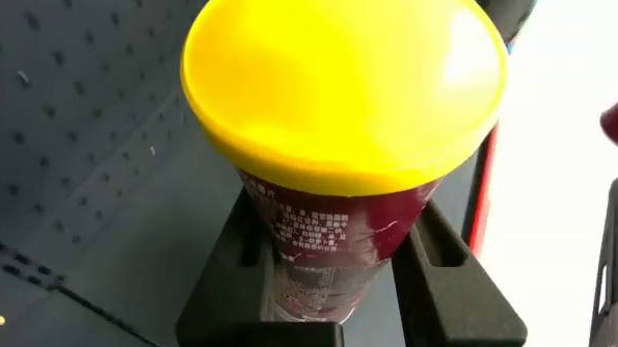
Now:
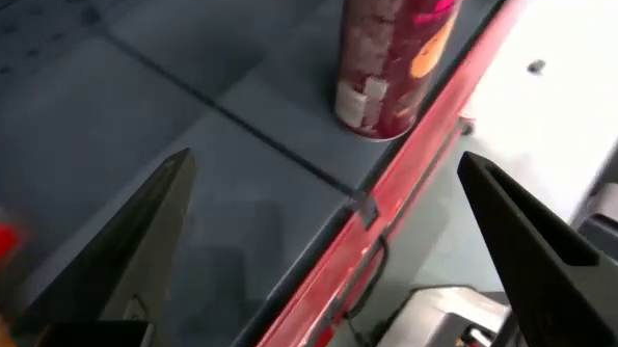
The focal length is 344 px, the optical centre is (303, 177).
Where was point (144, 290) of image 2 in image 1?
on the gripper
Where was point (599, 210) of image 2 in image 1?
out of view
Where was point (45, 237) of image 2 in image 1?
out of view
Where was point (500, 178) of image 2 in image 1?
on the gripper
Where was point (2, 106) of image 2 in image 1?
out of view
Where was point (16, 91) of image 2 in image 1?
out of view
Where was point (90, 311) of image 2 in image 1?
on the gripper
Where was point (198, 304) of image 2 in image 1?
out of view
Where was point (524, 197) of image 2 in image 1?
on the gripper
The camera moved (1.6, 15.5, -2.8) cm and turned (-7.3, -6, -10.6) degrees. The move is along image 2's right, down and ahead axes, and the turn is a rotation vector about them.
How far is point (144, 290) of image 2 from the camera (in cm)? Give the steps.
Match in image 1: it moves with the camera, so can't triangulate
Depth by eye ≈ 8.6 cm
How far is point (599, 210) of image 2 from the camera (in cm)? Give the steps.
Match in image 1: out of view, so can't triangulate
Depth by eye ≈ 38.3 cm
